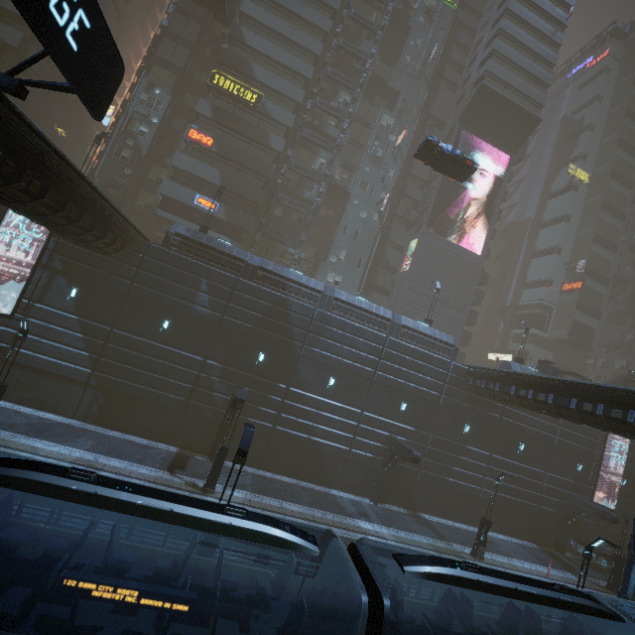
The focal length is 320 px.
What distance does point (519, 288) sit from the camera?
190 feet

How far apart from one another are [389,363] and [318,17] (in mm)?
37923

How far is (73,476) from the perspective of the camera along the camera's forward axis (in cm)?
543

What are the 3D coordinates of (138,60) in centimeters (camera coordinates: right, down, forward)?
(-2676, -3847, 4744)

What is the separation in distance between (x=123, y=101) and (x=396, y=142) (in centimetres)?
3014

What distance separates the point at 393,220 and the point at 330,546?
1548 inches

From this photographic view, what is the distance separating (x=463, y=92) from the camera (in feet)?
136

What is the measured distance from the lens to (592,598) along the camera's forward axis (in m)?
8.00

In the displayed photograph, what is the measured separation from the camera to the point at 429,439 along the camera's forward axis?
2500 cm

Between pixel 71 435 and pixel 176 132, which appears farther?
pixel 176 132

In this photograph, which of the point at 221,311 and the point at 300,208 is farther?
the point at 300,208

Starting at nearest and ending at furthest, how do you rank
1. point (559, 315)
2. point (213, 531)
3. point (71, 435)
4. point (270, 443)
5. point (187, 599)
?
point (187, 599), point (213, 531), point (71, 435), point (270, 443), point (559, 315)

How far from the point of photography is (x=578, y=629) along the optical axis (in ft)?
27.8

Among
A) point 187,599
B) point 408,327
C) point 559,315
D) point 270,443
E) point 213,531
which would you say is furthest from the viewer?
point 559,315

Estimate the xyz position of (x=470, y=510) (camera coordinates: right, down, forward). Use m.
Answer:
(12.43, 15.65, 25.75)

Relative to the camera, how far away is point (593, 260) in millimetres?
51938

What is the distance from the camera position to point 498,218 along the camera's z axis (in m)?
44.3

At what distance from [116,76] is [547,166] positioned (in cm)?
7730

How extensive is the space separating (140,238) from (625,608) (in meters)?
30.7

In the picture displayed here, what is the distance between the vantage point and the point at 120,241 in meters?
20.0

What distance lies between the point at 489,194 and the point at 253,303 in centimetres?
3872

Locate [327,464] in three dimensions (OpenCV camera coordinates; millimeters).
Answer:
(760, 10746, 23156)

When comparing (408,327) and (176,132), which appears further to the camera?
(176,132)
